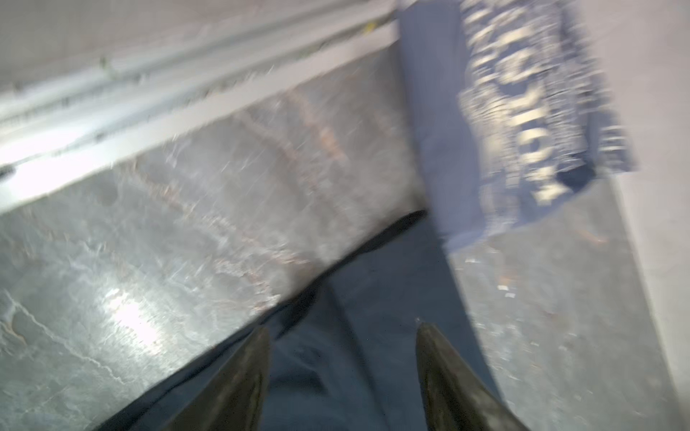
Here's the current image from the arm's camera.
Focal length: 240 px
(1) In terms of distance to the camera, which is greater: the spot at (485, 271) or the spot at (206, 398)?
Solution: The spot at (485, 271)
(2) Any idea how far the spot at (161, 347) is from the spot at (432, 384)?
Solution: Approx. 0.17 m
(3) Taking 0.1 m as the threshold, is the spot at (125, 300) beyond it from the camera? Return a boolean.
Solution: True
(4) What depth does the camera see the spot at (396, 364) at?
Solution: Approx. 0.22 m
